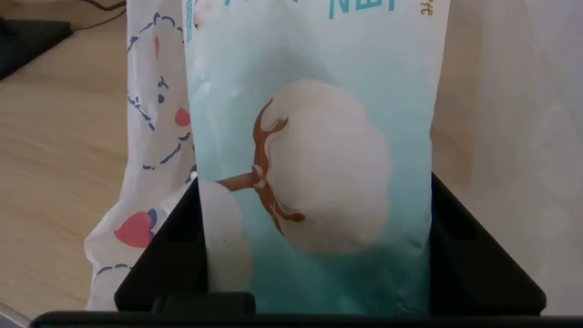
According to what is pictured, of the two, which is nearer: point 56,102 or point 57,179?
point 57,179

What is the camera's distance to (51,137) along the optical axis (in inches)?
11.35

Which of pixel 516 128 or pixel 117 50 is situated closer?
pixel 516 128

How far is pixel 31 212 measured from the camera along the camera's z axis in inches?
8.93

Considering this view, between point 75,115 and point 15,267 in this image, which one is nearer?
point 15,267

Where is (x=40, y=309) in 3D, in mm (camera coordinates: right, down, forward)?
(-146, 85, 174)

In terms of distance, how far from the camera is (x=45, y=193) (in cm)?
23.7

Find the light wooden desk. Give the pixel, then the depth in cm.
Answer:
[55, 156], 26.6 cm

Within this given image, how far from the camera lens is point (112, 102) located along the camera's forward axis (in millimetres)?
304

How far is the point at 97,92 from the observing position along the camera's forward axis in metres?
0.324

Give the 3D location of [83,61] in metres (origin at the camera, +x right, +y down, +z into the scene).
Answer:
(-0.268, -0.136, 0.384)

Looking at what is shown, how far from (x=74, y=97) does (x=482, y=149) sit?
0.391 meters

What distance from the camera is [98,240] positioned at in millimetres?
139

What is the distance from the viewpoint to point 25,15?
21.65 inches

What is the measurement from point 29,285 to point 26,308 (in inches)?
0.59

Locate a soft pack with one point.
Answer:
(318, 137)

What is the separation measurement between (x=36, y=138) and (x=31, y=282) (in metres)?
0.169

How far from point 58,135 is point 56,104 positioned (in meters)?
0.065

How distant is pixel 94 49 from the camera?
0.399 metres

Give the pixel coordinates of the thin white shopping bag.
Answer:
[150,100]
